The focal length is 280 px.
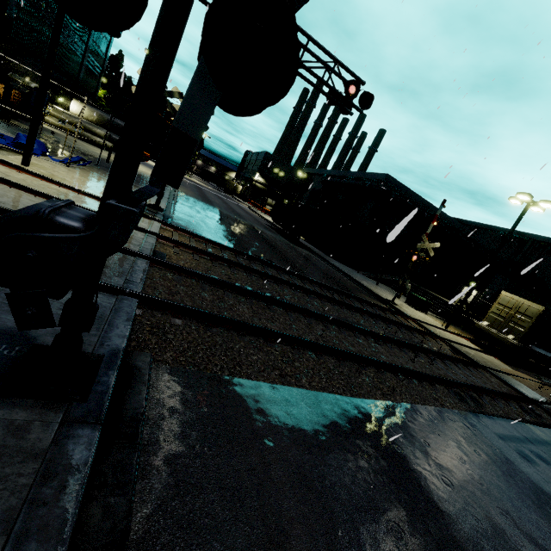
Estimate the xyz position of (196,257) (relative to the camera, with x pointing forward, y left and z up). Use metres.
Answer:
(9.01, 2.58, 0.58)

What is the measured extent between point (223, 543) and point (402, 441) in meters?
3.84

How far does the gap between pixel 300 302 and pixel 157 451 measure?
7655 mm

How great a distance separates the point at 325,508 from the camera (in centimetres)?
309

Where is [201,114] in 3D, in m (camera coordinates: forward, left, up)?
(2.34, 0.63, 1.37)

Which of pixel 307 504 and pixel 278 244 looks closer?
pixel 307 504

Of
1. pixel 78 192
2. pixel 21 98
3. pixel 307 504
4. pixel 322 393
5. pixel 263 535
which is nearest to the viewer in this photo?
pixel 263 535

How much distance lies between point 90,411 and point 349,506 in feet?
10.1

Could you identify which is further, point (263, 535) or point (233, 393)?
point (233, 393)

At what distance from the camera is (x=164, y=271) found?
264 inches

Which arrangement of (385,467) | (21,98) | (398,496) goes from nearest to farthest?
(398,496), (385,467), (21,98)

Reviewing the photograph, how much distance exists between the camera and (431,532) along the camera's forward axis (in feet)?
11.3

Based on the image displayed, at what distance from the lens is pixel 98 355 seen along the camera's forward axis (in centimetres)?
320

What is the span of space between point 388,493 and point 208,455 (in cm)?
253

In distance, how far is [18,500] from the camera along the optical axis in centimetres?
184

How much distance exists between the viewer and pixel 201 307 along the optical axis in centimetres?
589

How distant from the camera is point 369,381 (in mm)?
6453

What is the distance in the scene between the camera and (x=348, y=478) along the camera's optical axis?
363cm

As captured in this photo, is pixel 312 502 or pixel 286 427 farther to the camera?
pixel 286 427

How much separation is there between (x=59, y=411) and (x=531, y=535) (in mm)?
6689

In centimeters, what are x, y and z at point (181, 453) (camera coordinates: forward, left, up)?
(293, 100, -189)

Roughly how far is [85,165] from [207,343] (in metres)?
15.2

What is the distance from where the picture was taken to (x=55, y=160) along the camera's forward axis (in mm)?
12414
